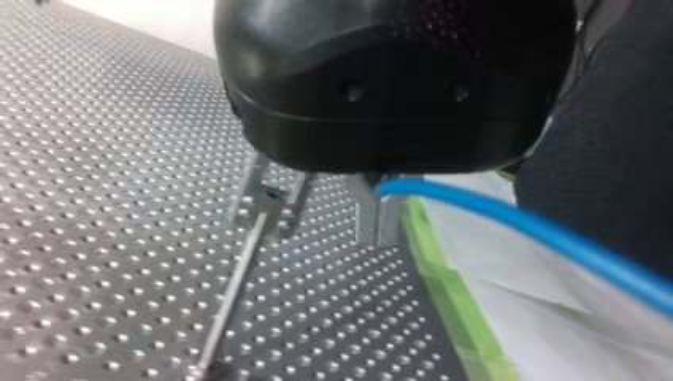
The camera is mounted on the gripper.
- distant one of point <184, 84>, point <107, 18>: Point <107, 18>.
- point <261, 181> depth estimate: 22 centimetres.
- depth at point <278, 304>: 35 centimetres.
